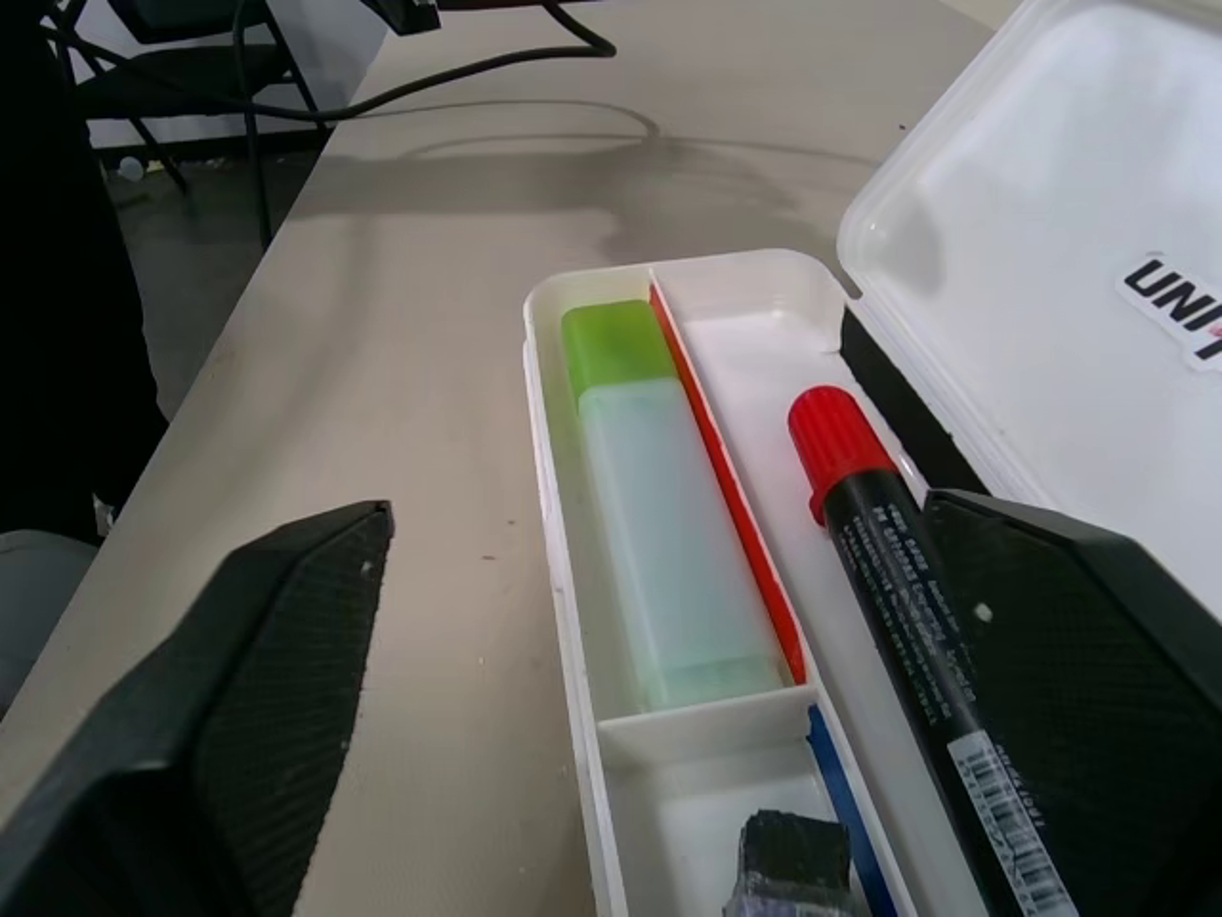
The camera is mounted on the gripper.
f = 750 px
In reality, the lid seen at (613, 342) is 2.7 centimetres wide.
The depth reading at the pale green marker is 14.7 centimetres.
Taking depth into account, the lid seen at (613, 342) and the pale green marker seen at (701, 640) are 9.0 centimetres apart.
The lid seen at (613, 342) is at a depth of 20.4 centimetres.
